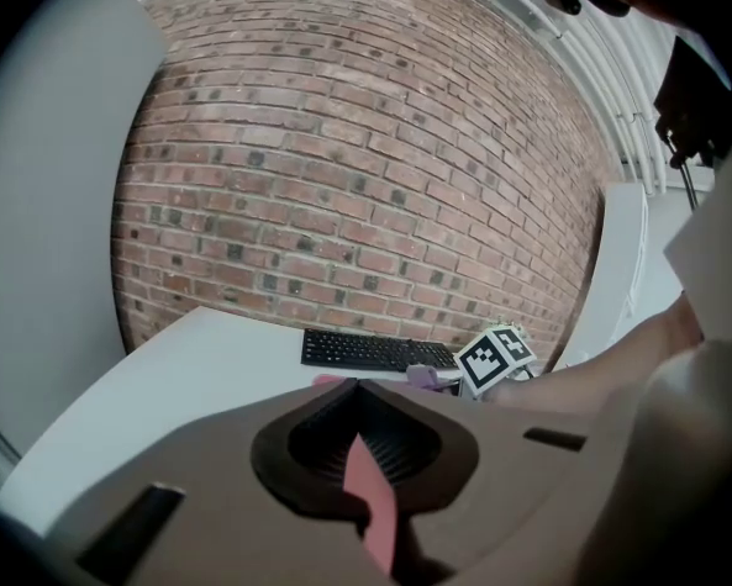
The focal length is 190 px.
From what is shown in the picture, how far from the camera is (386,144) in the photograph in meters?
0.390

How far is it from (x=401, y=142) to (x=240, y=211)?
437 millimetres

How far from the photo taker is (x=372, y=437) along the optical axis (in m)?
0.089

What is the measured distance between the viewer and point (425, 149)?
0.411 meters

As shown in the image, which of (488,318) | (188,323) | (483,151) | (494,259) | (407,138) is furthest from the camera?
(488,318)

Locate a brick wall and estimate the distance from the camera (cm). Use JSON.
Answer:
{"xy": [359, 201], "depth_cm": 42.4}

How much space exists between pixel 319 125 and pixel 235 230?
0.325 m

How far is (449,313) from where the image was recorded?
58.7cm

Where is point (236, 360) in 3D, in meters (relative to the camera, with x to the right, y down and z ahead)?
(-0.243, 0.130, 0.296)

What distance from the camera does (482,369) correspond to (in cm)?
20.8

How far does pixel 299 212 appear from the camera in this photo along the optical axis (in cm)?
40.2

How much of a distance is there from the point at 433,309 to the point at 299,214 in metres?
0.468

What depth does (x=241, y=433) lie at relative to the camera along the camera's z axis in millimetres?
48

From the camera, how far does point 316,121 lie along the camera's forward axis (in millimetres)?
338

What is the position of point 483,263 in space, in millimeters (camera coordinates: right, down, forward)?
(387, -97, 557)

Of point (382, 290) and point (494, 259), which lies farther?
point (494, 259)

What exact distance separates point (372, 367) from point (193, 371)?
34.8cm
